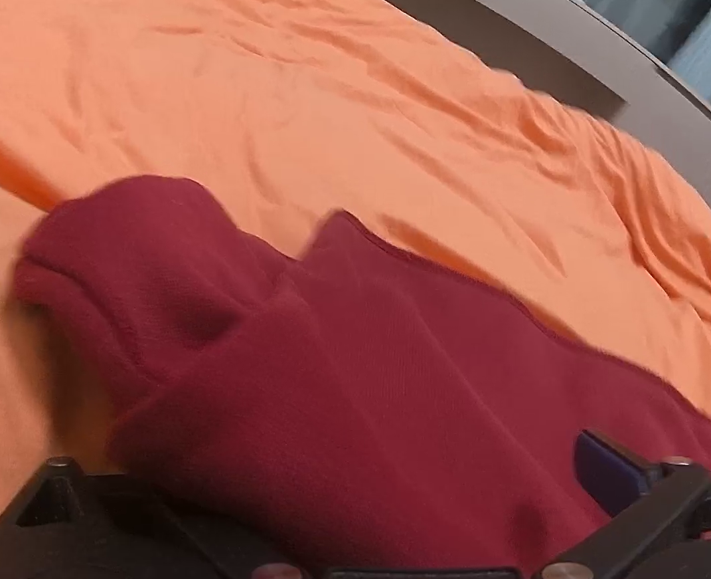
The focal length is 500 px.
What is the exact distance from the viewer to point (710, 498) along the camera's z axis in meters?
0.071

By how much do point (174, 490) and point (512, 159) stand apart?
742 mm

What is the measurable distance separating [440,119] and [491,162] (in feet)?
0.317

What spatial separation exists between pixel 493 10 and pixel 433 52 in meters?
0.808

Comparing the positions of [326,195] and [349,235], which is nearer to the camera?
[349,235]

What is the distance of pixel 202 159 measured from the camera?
0.325m

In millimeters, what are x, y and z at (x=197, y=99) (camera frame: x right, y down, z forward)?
(-134, -157, 378)

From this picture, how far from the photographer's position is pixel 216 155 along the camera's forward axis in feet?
1.107

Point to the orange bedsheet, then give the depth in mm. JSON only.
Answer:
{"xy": [217, 54], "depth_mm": 488}

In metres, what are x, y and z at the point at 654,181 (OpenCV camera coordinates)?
(0.517, -0.198, 0.744)

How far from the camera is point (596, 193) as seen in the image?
73.9 cm

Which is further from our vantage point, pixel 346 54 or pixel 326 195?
pixel 346 54

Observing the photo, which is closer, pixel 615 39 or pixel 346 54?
pixel 346 54

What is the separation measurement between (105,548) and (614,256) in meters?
0.734

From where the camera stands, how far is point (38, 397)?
0.314 ft

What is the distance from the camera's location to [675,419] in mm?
301

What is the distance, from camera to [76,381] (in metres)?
0.106

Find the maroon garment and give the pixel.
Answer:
(350,359)

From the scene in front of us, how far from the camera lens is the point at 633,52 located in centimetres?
136.3
